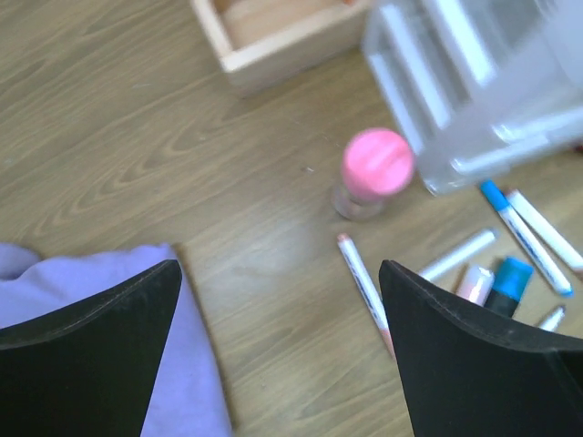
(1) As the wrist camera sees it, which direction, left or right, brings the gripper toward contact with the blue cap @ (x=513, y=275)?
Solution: Right
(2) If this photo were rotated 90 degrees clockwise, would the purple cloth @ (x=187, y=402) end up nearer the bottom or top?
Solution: Top
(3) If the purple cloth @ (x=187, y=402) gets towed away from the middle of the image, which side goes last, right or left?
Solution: Right
